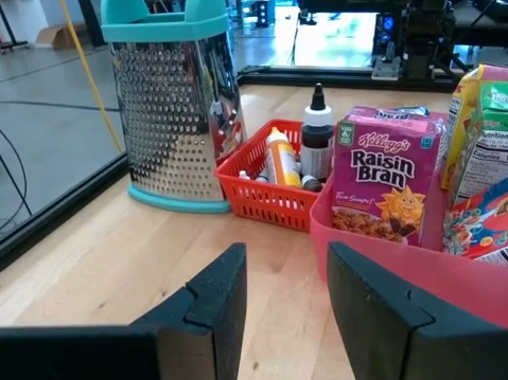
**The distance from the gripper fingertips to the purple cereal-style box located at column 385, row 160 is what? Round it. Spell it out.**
seventeen centimetres

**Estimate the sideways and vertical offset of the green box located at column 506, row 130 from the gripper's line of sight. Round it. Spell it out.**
right: eighteen centimetres, up: one centimetre

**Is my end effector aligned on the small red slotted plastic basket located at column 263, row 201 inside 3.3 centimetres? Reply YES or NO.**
NO

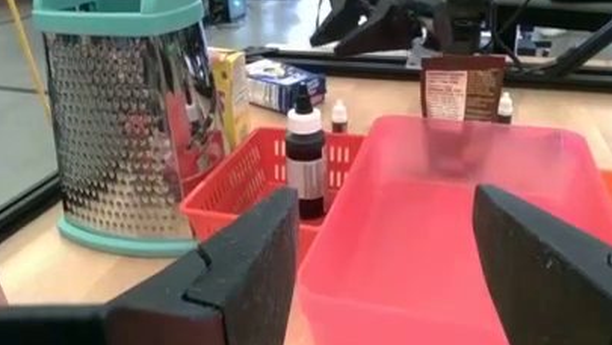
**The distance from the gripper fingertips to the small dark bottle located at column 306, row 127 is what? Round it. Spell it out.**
twenty-nine centimetres

